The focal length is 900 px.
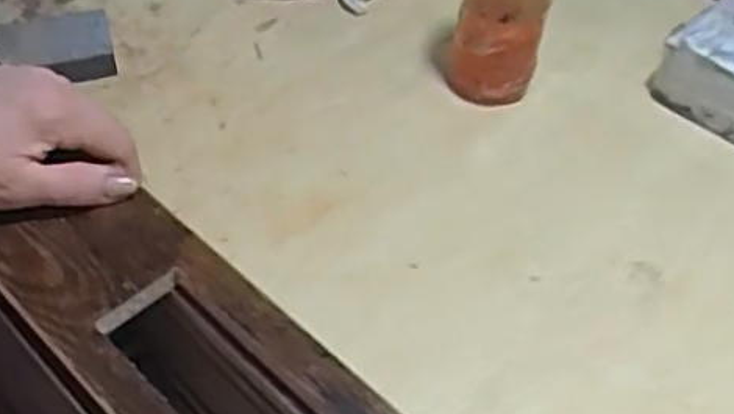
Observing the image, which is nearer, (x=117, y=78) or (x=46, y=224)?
(x=46, y=224)

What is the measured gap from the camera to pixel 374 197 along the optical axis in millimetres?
670

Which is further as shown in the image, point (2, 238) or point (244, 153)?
point (244, 153)

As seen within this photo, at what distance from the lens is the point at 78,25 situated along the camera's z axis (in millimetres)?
784

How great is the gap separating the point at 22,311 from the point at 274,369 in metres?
0.115

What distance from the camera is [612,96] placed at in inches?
29.80

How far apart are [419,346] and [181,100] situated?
0.301 metres

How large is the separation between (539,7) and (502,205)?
15.2 cm

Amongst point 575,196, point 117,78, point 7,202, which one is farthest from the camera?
point 117,78

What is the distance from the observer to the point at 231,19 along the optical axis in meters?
0.818

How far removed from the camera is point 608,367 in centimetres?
58.9

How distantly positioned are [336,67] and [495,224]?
211mm

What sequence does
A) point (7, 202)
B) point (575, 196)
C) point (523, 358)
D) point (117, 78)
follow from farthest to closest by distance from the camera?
point (117, 78) > point (575, 196) > point (523, 358) > point (7, 202)

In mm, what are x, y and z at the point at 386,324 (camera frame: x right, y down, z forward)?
(12, 77, 602)

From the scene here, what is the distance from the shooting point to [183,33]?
2.593 feet

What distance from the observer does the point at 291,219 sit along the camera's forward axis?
25.81 inches

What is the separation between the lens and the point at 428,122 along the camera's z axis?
0.716 m

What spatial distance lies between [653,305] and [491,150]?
169 mm

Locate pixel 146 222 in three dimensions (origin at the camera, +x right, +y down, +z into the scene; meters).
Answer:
(-0.106, 0.007, 0.428)

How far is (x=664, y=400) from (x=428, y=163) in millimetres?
234

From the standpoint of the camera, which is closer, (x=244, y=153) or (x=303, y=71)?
(x=244, y=153)

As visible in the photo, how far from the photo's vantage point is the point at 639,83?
30.56 inches

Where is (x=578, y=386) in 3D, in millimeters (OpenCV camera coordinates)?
(132, 112, 580)
